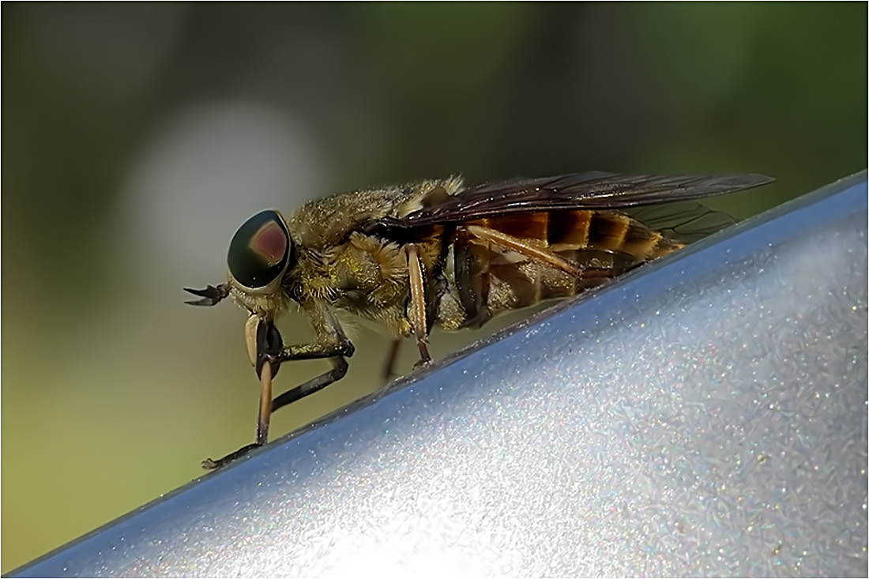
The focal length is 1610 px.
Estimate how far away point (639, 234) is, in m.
0.061
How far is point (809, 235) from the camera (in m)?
0.036
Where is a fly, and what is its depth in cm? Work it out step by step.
Location: (445, 258)
Edge pixels: (189, 302), (772, 180)
Span in pixels = √((772 - 189)² + (302 - 180)²) = 596 px
True span ≈ 2.3 cm
Distance = focal length · true span / span in pixels = 1610 · 2.3 / 596 = 6.2 cm
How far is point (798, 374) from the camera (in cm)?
3.5
